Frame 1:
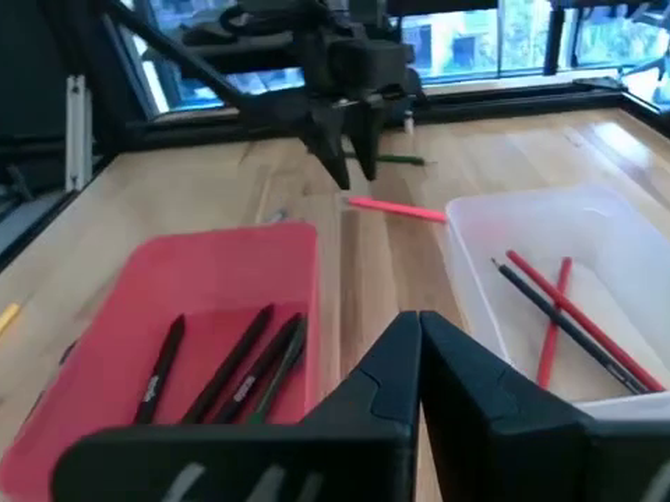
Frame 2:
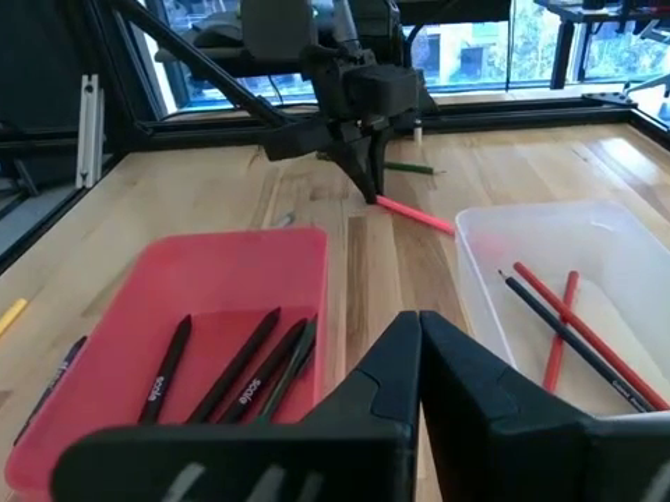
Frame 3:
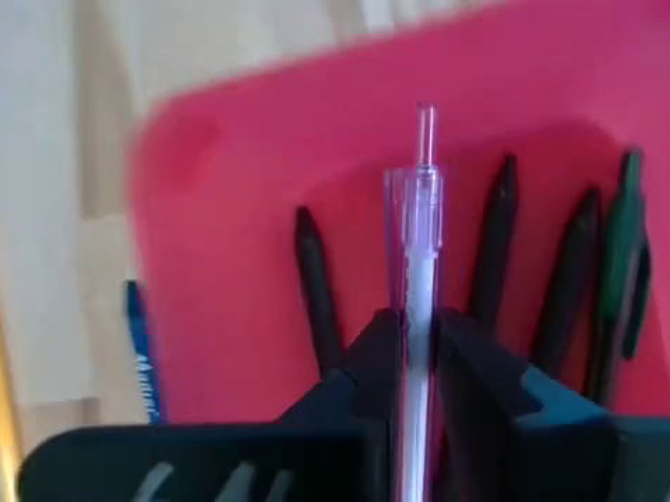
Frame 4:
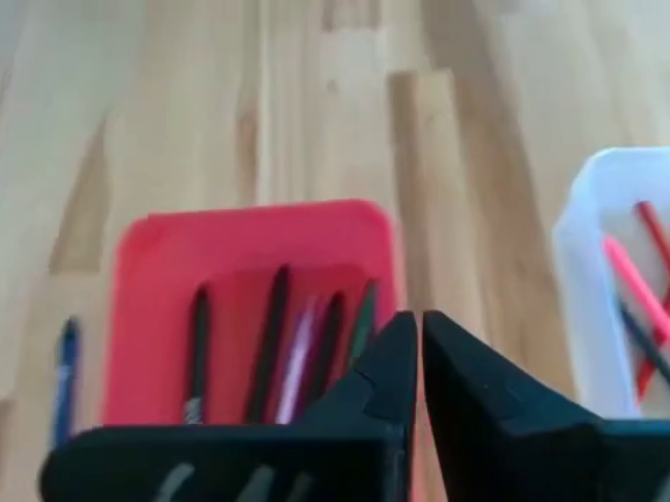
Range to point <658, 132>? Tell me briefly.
Roughly 27.9 centimeters.
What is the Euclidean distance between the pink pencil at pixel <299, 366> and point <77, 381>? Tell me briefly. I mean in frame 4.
Best guess: 12.5 centimeters.
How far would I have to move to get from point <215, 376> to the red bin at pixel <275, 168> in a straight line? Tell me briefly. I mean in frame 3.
Somewhere around 7.9 centimeters.
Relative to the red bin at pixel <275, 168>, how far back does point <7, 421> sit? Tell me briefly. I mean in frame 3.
Estimated 4.0 centimeters.
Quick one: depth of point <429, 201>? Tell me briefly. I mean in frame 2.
The depth is 48.3 centimeters.
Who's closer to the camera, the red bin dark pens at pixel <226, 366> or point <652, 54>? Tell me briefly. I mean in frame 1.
The nearer one is the red bin dark pens at pixel <226, 366>.
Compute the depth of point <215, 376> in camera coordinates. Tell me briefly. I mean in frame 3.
Looks like 17.0 centimeters.
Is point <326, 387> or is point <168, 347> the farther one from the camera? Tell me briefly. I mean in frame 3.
Point <168, 347> is farther.
